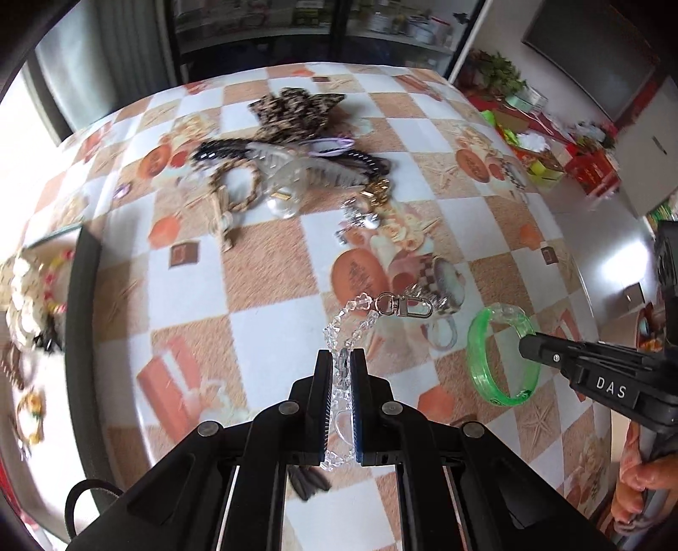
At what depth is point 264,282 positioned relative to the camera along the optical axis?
0.176 meters

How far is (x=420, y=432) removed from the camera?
0.063 meters

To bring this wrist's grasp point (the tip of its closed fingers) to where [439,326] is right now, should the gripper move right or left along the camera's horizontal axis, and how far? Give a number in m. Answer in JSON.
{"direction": "right", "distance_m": 0.073}

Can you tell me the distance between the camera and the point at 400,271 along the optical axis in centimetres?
19.4

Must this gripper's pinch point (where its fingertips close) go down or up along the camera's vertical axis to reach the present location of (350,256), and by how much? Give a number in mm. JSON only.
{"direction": "up", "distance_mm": 59}

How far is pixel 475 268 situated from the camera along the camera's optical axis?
206mm

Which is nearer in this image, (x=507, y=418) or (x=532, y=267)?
(x=507, y=418)

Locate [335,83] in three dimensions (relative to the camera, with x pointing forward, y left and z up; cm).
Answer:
(28.6, 0.9, 29.1)

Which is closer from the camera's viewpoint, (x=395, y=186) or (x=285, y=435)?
(x=285, y=435)

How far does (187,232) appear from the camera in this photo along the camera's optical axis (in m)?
0.179

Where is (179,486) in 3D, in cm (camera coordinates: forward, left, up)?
(4.1, 4.1, -4.9)

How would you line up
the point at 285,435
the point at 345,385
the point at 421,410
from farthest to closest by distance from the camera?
the point at 421,410 > the point at 345,385 > the point at 285,435

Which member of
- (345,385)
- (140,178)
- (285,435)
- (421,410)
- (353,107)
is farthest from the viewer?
(353,107)

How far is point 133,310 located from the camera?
0.496 feet

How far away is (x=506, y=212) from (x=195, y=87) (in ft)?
1.501

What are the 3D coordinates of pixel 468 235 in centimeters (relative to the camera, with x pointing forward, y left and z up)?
(21.7, -11.6, 5.0)

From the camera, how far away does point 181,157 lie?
20.4 centimetres

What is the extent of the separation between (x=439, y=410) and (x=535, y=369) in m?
0.084

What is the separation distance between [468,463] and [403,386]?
117mm

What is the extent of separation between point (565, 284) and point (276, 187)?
12.12 inches

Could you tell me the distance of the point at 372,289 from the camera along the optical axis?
0.186m

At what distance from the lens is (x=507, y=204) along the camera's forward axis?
238mm

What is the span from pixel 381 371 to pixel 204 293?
0.437 ft

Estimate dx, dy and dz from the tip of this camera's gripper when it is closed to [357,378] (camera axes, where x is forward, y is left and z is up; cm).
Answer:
(-3.8, -0.6, 0.2)

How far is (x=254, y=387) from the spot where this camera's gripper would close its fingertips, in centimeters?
6.5

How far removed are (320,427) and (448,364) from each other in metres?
0.136
